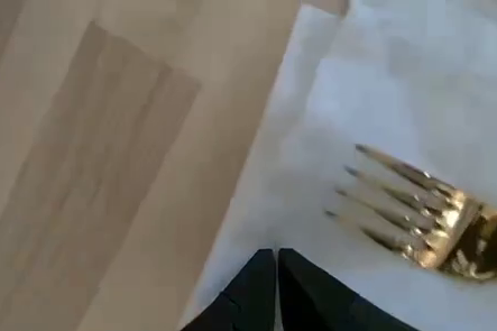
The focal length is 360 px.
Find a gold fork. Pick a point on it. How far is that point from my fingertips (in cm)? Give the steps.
Where the fingertips would meet: at (267, 270), depth ≈ 11.0 cm
Gold fork: at (426, 219), depth ≈ 10.6 cm
Ahead = object depth − fingertip depth = 10.6 − 11.0 = -0.4 cm
Right of the fingertips ≈ 4.7 cm
Down from the fingertips ≈ -1.5 cm
Straight-line distance = √(ahead² + right² + down²) = √((-0.4)² + 4.7² + (-1.5)²) = 4.9 cm
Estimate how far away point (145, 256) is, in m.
0.128
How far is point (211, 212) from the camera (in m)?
0.125
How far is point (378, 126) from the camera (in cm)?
10.5
